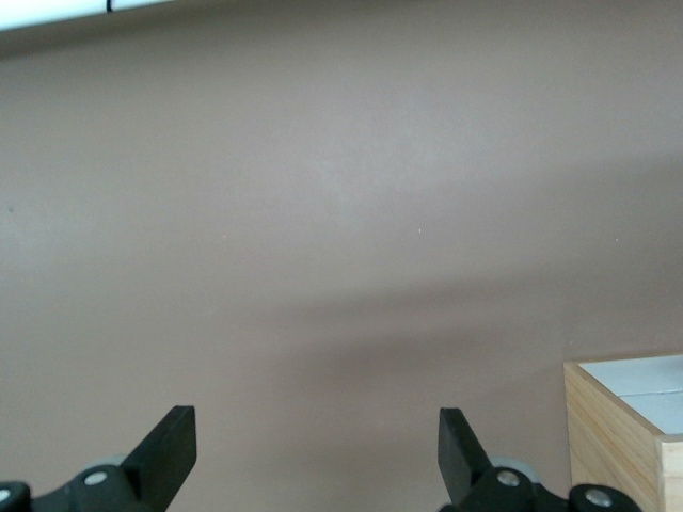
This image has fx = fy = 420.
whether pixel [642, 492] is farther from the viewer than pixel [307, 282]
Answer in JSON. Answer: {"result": false}
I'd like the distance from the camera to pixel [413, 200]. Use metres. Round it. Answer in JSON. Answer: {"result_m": 0.56}
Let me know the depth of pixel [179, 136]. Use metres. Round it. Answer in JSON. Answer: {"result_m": 0.57}
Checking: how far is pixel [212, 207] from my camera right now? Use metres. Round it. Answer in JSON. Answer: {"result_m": 0.58}
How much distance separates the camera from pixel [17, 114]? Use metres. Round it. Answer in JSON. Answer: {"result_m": 0.59}
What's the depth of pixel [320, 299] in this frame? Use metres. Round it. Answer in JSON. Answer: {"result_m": 0.59}
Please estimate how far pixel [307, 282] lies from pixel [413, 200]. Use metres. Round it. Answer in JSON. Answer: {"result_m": 0.19}
